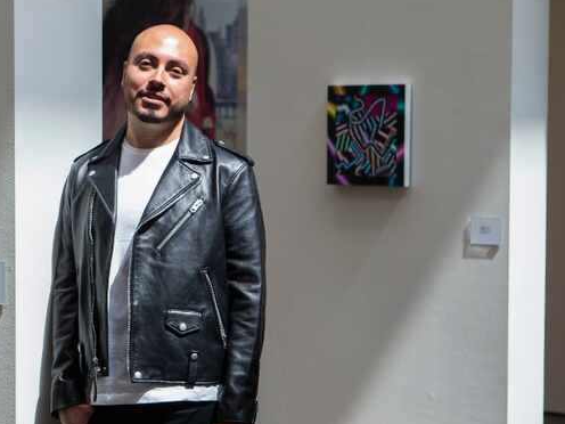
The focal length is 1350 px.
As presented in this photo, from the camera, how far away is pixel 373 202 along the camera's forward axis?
714 centimetres

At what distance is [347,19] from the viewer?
23.4 feet

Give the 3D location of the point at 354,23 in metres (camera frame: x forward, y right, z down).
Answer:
(7.12, 0.38, -0.99)

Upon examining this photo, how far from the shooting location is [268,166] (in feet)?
24.4

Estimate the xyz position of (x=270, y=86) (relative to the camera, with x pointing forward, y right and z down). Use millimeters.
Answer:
(7401, -66, -690)

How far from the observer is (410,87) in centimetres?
694

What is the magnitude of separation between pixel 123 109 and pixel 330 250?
331 cm

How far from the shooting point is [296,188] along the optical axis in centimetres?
732

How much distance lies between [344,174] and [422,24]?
871mm

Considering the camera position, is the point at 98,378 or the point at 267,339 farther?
the point at 267,339

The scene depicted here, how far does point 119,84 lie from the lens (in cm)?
1025

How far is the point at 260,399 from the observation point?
759 centimetres

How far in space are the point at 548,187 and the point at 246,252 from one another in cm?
660

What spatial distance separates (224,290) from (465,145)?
3.28m

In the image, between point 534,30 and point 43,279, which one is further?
point 534,30

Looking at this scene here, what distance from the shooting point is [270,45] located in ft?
24.3

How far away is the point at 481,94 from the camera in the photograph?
676 centimetres

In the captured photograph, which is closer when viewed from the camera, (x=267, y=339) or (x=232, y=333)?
(x=232, y=333)

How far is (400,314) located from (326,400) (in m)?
0.67

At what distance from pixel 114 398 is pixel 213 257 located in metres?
0.48

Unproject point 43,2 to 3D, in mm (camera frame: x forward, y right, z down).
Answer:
(3980, -709, -621)
